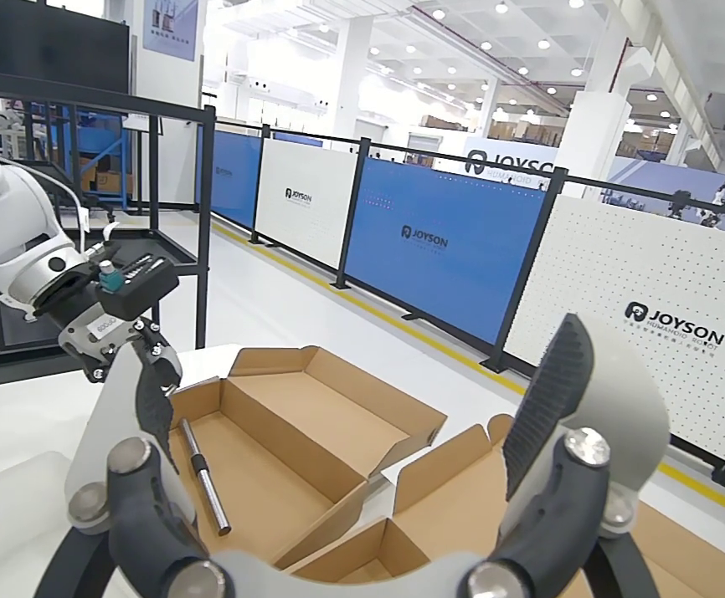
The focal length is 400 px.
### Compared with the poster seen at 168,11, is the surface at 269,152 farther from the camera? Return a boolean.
true

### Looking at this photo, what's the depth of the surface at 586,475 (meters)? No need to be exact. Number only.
0.07

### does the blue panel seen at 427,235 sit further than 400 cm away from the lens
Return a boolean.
false

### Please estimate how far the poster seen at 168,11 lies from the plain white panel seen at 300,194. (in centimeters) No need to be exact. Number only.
146

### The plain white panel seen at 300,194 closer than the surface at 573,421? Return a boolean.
false

